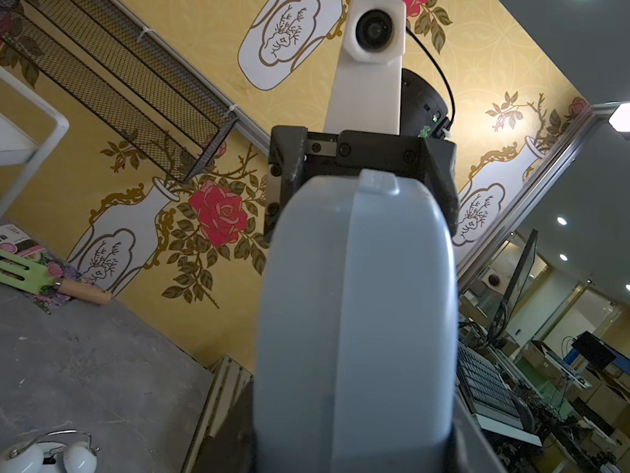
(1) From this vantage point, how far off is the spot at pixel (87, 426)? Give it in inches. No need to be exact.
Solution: Depth: 21 inches.
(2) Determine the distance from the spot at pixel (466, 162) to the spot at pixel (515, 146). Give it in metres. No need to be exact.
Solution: The distance is about 0.12 metres.
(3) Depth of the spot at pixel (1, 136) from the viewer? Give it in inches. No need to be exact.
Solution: Estimated at 9 inches.
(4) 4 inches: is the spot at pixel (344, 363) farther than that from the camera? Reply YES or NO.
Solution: NO
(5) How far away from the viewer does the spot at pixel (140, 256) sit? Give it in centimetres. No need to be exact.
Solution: Estimated at 80 centimetres.
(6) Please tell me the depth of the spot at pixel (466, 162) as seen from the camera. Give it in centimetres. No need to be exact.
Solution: Somewhere near 80 centimetres.
